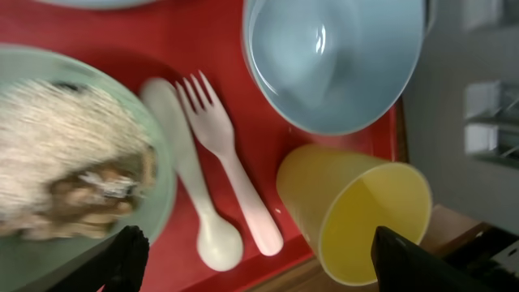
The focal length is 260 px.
Prompt: vertical offset of the red tray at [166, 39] from the tool axis in the end effector's frame? Roughly is fine. Say it as you would aloud.
Response: Six centimetres up.

Prompt: How far should the end effector advance along its axis to be level with the white plastic spoon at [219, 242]? Roughly is fine. Say it as you would aloud.
Response: Eight centimetres.

Prompt: The red tray: left or right of the hand?
Response: Left.

Prompt: If the end effector wanted to touch the pale green bowl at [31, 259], how should it shift along each of its own axes? Roughly is fine. Say it as you would aloud.
Response: Twelve centimetres to the left, then five centimetres down, then three centimetres forward.

Prompt: Compute the up-down displacement of the white plastic spoon from the gripper's pointing axis in the gripper's own frame. Roughly is fine. Say it as you would aloud.
Response: Eight centimetres down.

